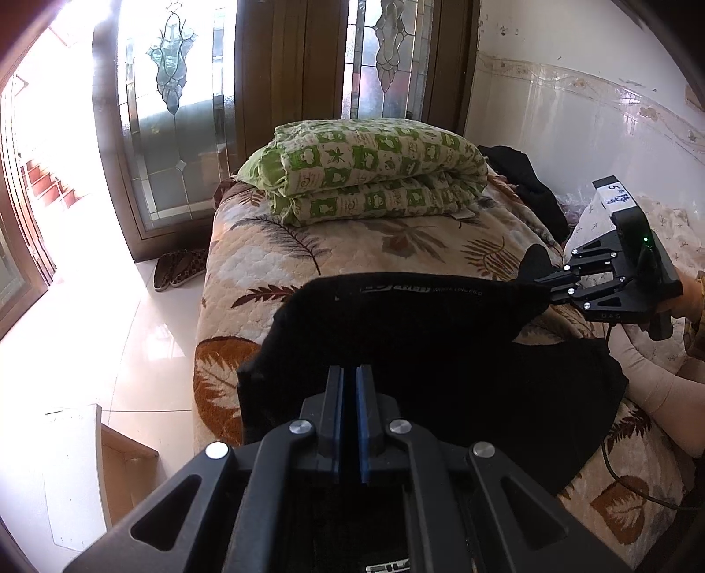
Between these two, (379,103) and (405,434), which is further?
(379,103)

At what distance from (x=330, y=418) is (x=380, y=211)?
44.1 centimetres

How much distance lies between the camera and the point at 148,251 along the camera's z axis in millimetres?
1034

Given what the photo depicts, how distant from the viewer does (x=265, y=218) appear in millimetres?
467

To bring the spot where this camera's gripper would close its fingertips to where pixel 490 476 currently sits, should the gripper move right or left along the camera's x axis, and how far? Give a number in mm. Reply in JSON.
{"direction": "right", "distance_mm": 37}

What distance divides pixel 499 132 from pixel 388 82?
60.1cm

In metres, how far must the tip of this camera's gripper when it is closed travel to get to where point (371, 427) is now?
0.06

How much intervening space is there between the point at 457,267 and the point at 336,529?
38.8 cm

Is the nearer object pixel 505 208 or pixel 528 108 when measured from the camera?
pixel 505 208

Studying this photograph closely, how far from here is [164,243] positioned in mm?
1043

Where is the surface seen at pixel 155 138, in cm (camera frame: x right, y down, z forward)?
(-77.9, -66.5, 73.2)

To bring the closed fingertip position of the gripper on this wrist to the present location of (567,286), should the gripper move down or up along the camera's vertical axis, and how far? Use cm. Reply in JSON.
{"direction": "up", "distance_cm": 5.1}

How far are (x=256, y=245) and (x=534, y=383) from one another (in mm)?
440

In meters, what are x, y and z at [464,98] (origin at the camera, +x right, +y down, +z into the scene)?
(0.520, -0.917, 0.872)

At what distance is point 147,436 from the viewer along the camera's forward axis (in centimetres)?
52.0

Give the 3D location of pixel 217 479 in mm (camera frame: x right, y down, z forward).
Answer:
(-33, 45, 53)

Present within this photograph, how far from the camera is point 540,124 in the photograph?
0.97 m

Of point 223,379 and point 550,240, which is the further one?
point 550,240

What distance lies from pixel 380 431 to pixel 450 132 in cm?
55.0

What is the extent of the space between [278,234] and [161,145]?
35.29 inches

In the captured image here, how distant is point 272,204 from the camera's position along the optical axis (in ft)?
1.44

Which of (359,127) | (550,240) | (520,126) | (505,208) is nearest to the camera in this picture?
(359,127)

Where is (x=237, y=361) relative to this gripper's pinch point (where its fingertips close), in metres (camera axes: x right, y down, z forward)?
(-0.118, 0.029, 0.139)

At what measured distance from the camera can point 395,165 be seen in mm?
398

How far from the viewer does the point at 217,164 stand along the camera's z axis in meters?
0.91

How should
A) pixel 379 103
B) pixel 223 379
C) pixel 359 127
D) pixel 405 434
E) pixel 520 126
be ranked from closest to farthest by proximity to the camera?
1. pixel 405 434
2. pixel 223 379
3. pixel 359 127
4. pixel 379 103
5. pixel 520 126

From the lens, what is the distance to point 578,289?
0.644ft
